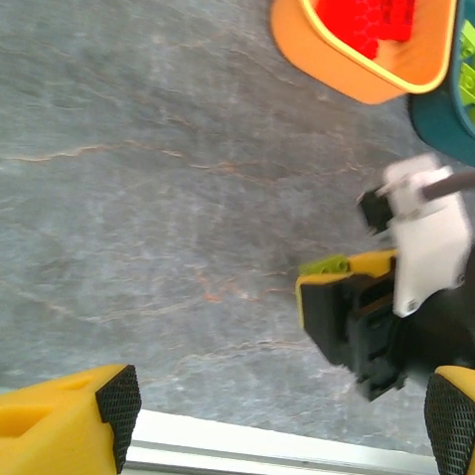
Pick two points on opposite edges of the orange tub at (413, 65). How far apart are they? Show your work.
Real span ≈ 15.3 cm
Opposite edges: (281, 52), (449, 52)
Span in pixels = 449 − 281 = 168 px
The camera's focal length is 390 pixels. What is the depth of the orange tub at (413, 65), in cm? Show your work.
Depth = focal length × real span ÷ span in pixels = 390 × 15.3 ÷ 168 = 35.5 cm
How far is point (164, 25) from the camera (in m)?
0.293
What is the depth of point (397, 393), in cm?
37.7
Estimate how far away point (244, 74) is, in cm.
32.3
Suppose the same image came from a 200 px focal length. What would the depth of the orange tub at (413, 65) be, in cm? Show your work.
Depth = focal length × real span ÷ span in pixels = 200 × 15.3 ÷ 168 = 18.2 cm
